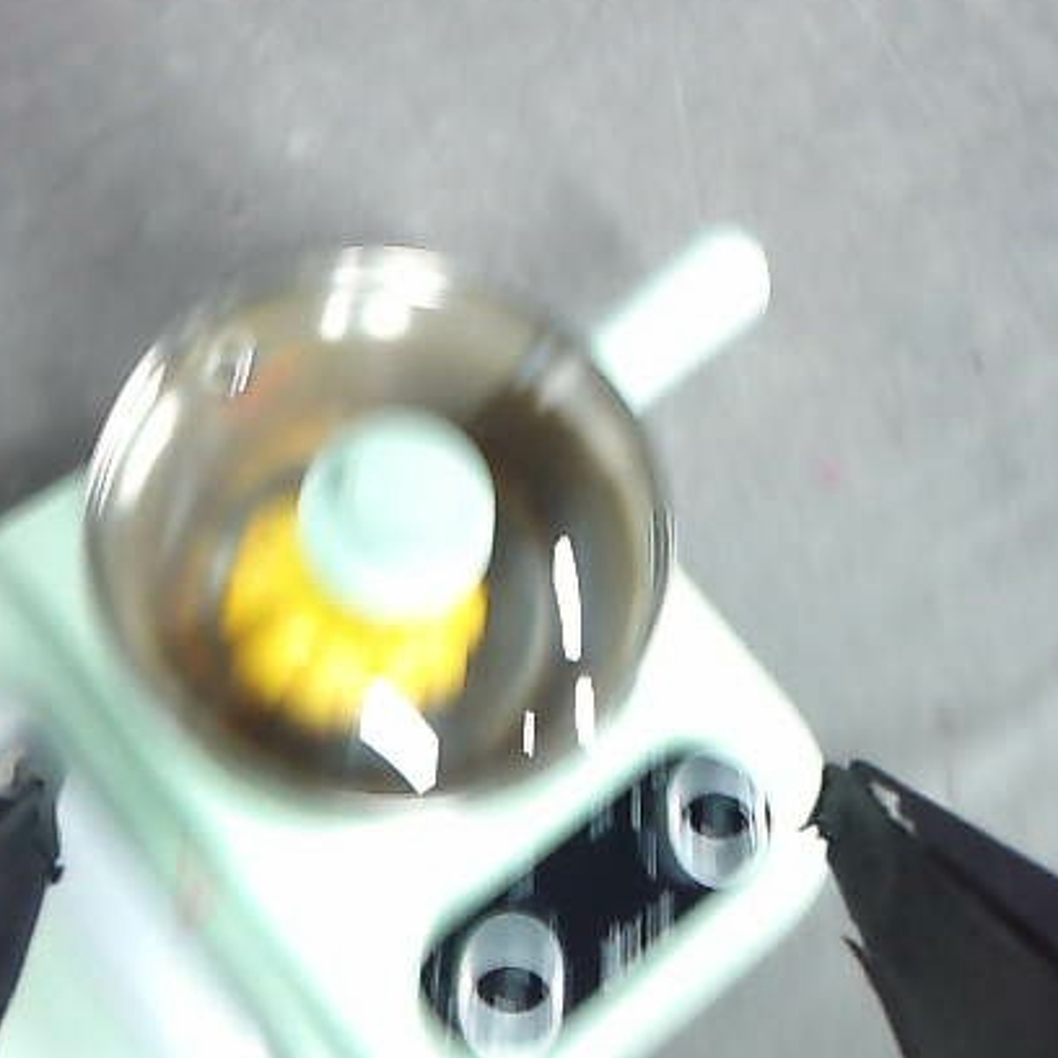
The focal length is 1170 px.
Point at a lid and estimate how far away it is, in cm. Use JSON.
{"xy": [377, 519], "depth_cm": 27.4}
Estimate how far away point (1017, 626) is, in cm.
48.4
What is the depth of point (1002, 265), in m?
0.529
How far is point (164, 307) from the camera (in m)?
0.477
